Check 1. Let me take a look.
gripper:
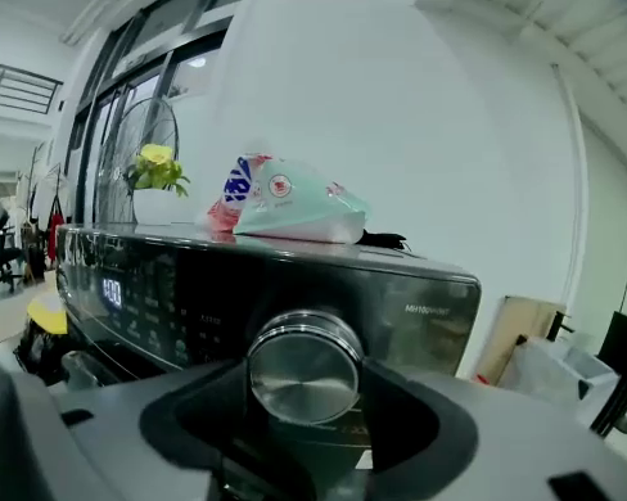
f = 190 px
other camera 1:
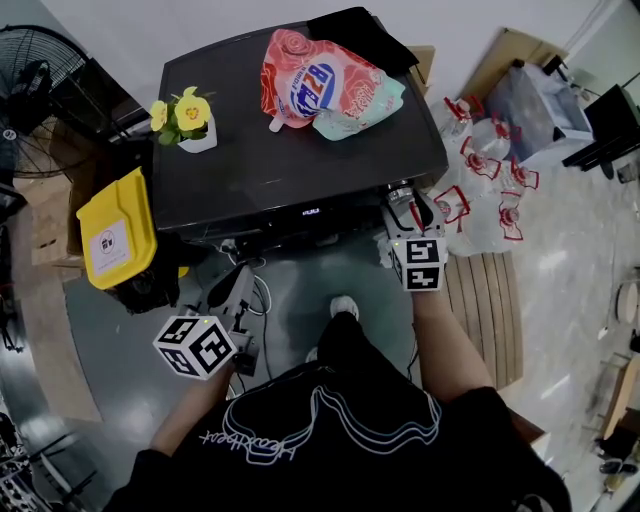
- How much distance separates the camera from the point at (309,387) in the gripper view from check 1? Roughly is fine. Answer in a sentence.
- The depth of the point at (309,387) in the gripper view from check 1 is 8 centimetres.
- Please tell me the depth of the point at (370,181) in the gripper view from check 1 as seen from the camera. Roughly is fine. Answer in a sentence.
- The estimated depth of the point at (370,181) in the gripper view from check 1 from the camera is 82 centimetres.
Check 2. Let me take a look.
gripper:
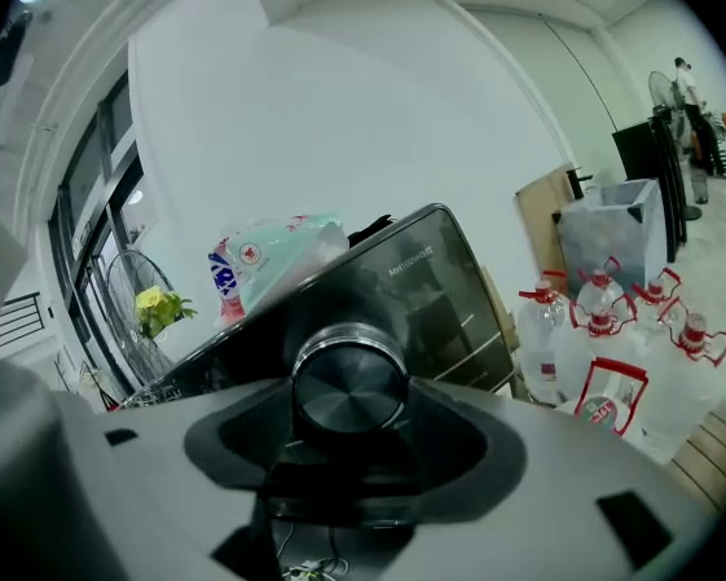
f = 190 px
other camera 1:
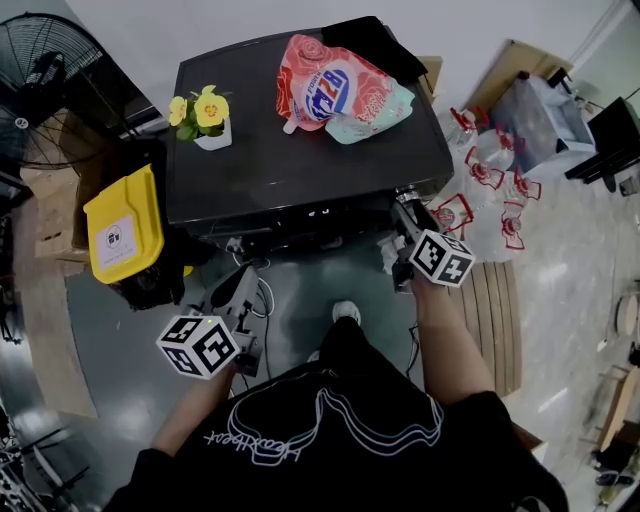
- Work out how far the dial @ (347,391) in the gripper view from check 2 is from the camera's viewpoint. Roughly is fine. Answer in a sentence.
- The z-distance from the camera to the dial @ (347,391) in the gripper view from check 2 is 9 centimetres.
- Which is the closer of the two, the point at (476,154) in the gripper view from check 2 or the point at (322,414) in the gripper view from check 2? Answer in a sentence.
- Of the point at (476,154) in the gripper view from check 2 and the point at (322,414) in the gripper view from check 2, the one in front from the camera's view is the point at (322,414) in the gripper view from check 2.
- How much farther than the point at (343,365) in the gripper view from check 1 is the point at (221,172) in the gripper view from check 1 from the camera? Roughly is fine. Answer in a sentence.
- Along the optical axis, the point at (221,172) in the gripper view from check 1 is offset behind the point at (343,365) in the gripper view from check 1 by 84 centimetres.
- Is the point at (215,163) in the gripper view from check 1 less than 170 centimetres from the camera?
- Yes.
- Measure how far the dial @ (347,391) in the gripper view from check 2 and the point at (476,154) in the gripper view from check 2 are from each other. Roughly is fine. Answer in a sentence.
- Between the dial @ (347,391) in the gripper view from check 2 and the point at (476,154) in the gripper view from check 2, the distance is 113 centimetres.
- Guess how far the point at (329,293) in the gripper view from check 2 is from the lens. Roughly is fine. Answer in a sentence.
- Measured from the camera, the point at (329,293) in the gripper view from check 2 is 11 centimetres away.
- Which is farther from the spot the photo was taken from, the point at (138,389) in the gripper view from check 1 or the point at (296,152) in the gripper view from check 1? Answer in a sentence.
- Between the point at (138,389) in the gripper view from check 1 and the point at (296,152) in the gripper view from check 1, the one lying at greater depth is the point at (296,152) in the gripper view from check 1.
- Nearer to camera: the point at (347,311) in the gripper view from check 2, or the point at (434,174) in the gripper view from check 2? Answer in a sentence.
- Weighing the point at (347,311) in the gripper view from check 2 against the point at (434,174) in the gripper view from check 2 for camera distance, the nearer is the point at (347,311) in the gripper view from check 2.
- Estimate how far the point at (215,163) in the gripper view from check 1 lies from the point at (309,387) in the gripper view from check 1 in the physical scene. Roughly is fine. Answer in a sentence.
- A straight line from the point at (309,387) in the gripper view from check 1 to the point at (215,163) in the gripper view from check 1 would be 112 centimetres long.
